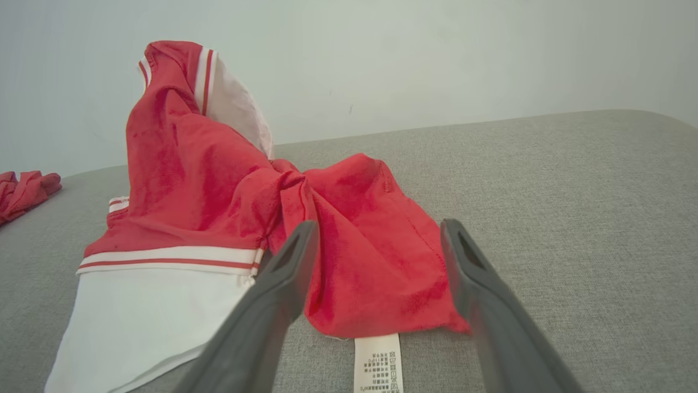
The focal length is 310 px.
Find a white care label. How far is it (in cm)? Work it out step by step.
Location: (378, 366)
Edges: (353, 369), (401, 365)
Size in pixels = √((401 - 353)² + (369 - 365)²) = 48 px
Physical size ≈ 2.6 cm
Distance from the camera = focal length · physical size / size in pixels = 310 · 2.6 / 48 = 16.8 cm
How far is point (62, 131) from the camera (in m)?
0.676
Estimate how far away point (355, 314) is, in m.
0.178
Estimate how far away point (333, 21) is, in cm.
53.7
